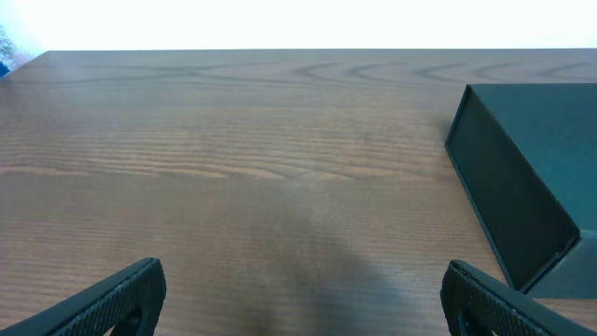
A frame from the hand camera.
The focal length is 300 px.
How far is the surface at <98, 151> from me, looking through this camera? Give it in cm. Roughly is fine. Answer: 37 cm
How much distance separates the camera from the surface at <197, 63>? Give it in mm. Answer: 547 mm
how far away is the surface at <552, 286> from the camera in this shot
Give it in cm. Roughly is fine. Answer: 21 cm
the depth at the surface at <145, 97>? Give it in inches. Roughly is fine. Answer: 18 in
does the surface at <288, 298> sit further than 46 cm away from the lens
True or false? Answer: false
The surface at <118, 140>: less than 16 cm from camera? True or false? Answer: false
